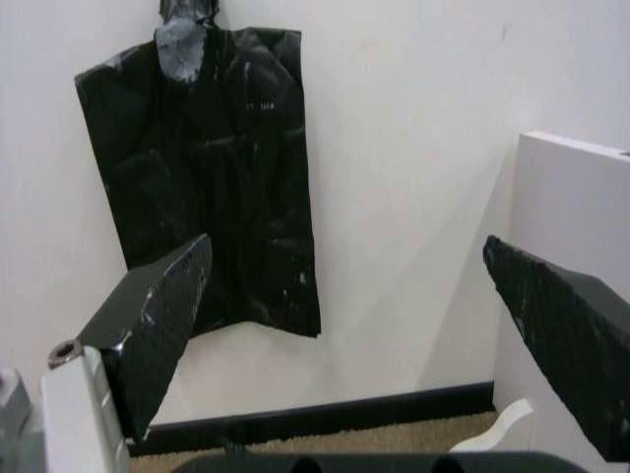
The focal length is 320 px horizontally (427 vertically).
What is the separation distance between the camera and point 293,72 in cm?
43.1

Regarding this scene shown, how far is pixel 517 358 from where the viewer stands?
55.6 cm

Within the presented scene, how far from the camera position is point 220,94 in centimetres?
44.6

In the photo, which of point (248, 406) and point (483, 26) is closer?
point (483, 26)

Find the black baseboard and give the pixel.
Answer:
(325, 419)

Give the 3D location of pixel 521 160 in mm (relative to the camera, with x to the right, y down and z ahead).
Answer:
(339, -96, 511)

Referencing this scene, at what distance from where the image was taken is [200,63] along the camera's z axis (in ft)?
1.417

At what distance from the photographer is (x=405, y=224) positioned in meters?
0.548

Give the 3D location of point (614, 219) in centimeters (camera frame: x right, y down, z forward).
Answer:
(33.7, -1.7, 35.1)

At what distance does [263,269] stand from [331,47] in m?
0.273

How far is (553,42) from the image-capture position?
481 mm

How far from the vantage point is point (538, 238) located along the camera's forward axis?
47.9cm

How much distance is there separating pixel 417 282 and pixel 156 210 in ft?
1.467

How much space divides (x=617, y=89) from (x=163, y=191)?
71.8 centimetres

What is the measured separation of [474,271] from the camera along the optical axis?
576 mm

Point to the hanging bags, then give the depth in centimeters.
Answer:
[212, 167], 46.9 centimeters

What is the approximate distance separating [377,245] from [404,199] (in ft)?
0.243

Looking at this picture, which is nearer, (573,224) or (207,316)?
(573,224)
